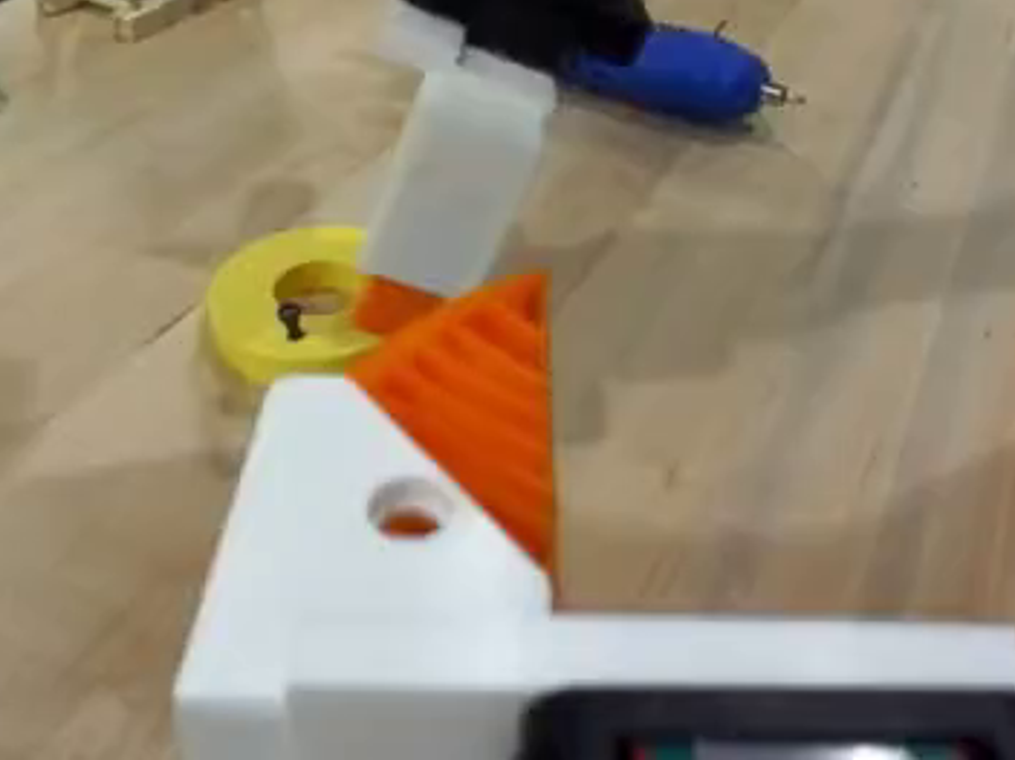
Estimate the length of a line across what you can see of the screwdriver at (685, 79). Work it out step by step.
Physical span: about 4.7 cm
Endpoints: (676, 116), (698, 32)
Span in the image = sqrt((698 - 676)^2 + (116 - 32)^2) = 87 px
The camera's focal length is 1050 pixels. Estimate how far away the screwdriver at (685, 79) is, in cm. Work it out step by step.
Distance from the camera = focal length * physical span / span in the image = 1050 * 4.7 / 87 = 56.7 cm
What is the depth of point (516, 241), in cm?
48.8
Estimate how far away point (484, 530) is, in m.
0.12
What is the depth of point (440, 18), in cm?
27.5
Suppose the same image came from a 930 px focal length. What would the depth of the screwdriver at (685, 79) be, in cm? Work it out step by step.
Distance from the camera = focal length * physical span / span in the image = 930 * 4.7 / 87 = 50.2 cm
